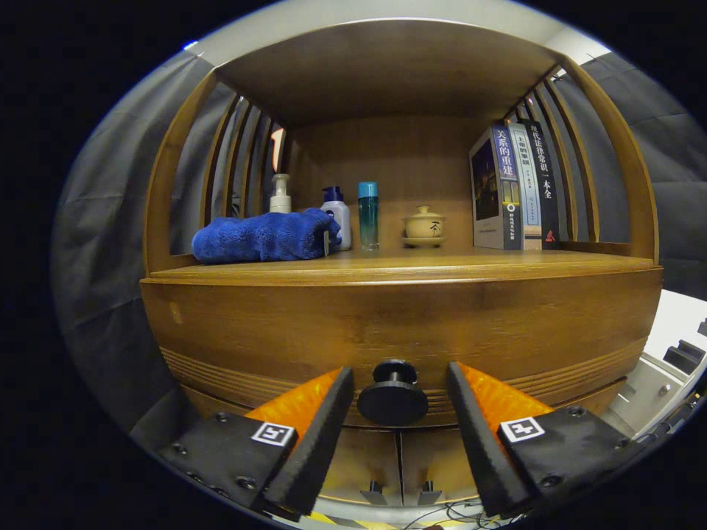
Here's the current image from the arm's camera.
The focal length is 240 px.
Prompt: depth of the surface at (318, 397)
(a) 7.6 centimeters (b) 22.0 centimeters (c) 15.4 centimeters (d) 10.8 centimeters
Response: (d) 10.8 centimeters

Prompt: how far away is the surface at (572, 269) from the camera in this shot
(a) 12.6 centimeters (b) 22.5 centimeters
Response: (a) 12.6 centimeters

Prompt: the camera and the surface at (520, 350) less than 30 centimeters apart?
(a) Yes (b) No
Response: (a) Yes

